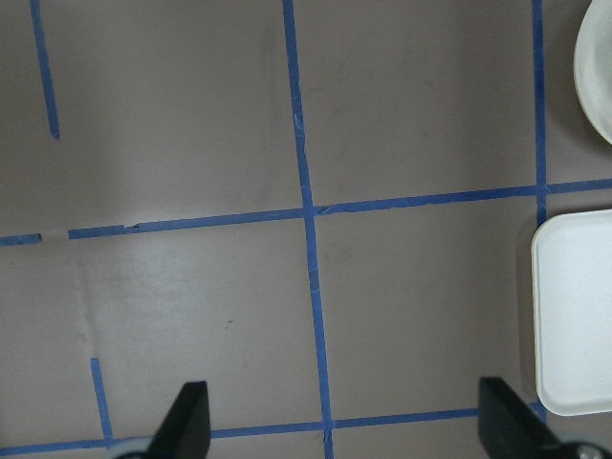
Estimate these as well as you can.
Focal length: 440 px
the spot at (497, 277) range from camera ... 0.463m
the spot at (272, 377) → the spot at (308, 413) length ... 0.058m
the spot at (272, 377) distance to camera ... 0.482m
